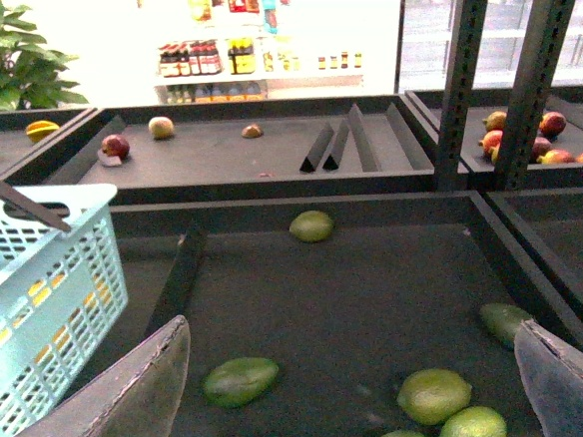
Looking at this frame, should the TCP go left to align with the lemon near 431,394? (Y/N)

N

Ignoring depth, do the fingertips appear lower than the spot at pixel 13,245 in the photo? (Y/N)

Y

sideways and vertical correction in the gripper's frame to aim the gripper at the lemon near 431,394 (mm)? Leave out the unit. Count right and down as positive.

[126, 325]

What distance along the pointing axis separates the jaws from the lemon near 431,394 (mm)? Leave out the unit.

246

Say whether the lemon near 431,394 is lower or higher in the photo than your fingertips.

lower

